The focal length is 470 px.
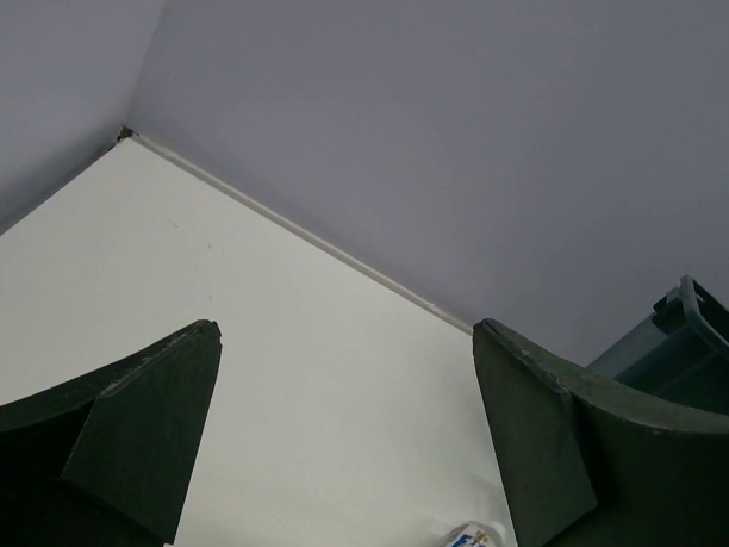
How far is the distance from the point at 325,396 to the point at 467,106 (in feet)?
1.511

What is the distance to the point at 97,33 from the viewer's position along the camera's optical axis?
1.637 ft

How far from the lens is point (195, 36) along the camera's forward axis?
0.656m

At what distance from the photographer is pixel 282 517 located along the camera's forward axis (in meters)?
0.437

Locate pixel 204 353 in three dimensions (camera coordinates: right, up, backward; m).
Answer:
(-0.047, -0.023, -0.137)

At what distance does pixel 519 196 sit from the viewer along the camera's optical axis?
2.522 feet

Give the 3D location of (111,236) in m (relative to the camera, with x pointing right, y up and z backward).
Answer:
(-0.299, 0.044, -0.547)

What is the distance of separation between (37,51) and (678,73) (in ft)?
2.514

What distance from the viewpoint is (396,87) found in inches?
26.78

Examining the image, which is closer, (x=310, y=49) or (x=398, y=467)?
(x=398, y=467)

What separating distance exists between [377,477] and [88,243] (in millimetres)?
422

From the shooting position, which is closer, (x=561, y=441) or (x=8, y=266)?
(x=561, y=441)

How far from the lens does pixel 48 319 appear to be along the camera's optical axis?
43.2 centimetres

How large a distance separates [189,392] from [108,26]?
548 mm

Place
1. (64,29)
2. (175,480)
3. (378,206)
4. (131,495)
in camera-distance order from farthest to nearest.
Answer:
(378,206), (64,29), (175,480), (131,495)

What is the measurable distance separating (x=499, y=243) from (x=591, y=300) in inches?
9.07

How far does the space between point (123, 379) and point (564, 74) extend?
2.350 feet

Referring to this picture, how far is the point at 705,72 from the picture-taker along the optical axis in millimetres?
638

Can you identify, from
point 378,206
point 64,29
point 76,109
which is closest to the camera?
point 64,29

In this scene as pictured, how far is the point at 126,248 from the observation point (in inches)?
21.58

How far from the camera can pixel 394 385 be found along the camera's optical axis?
666 millimetres

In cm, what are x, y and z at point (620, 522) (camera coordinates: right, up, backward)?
(3.8, -3.7, -6.8)

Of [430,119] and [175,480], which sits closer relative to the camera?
[175,480]
